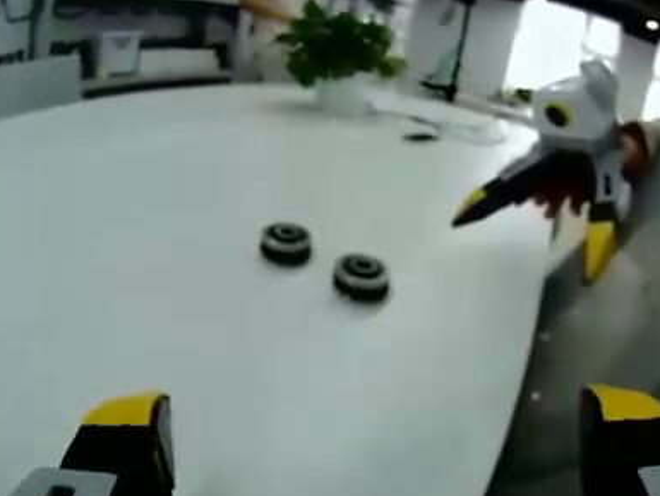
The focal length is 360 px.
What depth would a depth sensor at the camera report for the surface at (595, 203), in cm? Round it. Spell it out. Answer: Twenty-four centimetres
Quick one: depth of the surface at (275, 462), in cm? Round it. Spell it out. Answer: Fifteen centimetres
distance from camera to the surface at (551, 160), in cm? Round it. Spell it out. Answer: Twenty-nine centimetres
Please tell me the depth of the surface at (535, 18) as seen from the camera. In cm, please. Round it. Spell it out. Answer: Three hundred eighty-three centimetres
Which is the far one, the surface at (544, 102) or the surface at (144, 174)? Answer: The surface at (144, 174)
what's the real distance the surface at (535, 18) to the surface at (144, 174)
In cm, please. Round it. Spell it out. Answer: Five hundred sixty centimetres
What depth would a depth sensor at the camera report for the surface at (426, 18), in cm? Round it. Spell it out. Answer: Four hundred forty-seven centimetres
